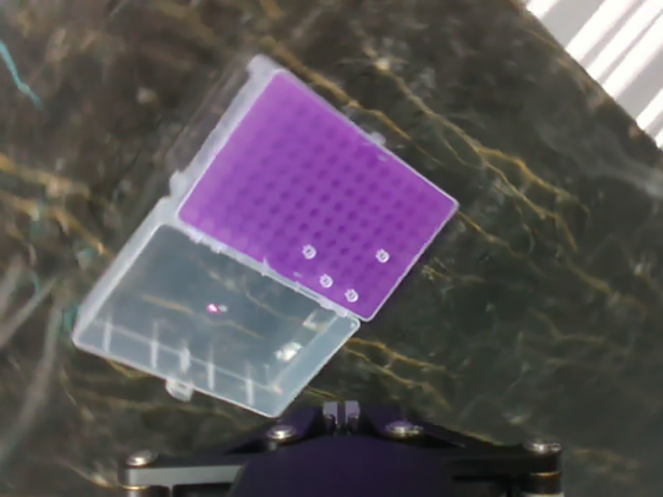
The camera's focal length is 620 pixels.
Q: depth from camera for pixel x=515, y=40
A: about 34.4 cm
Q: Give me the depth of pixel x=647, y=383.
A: about 50.8 cm
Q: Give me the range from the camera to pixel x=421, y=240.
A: about 32.8 cm
